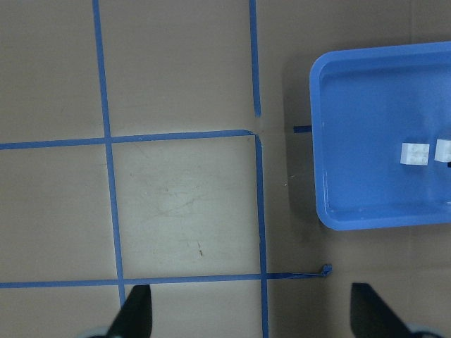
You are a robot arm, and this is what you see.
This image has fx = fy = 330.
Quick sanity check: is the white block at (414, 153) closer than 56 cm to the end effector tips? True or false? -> true
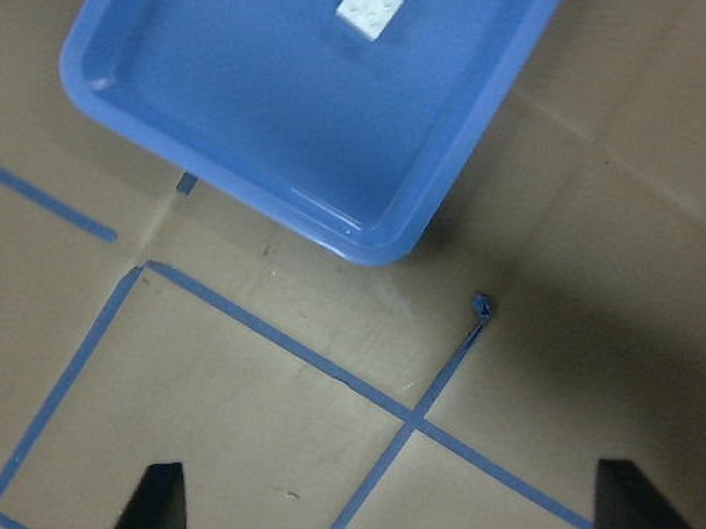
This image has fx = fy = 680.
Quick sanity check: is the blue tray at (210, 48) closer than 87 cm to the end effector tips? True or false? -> true
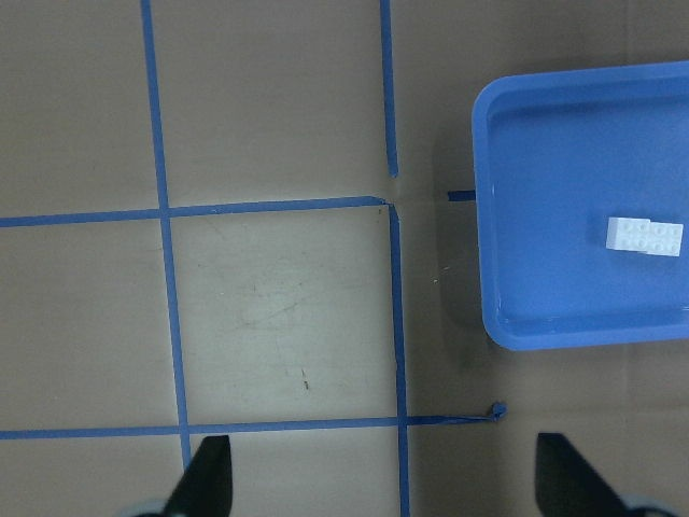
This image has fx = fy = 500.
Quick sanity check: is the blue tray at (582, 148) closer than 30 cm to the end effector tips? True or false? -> false
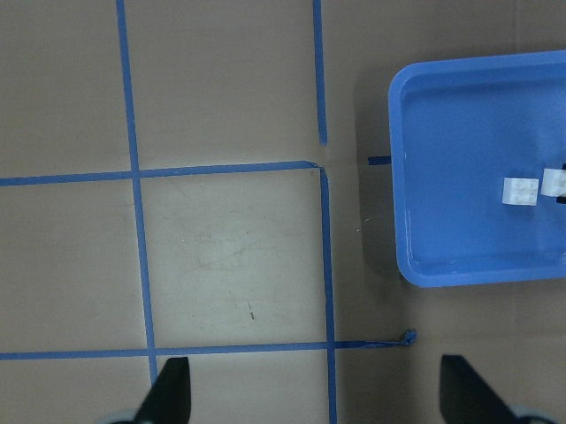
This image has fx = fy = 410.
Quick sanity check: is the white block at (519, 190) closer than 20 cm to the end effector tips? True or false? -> false
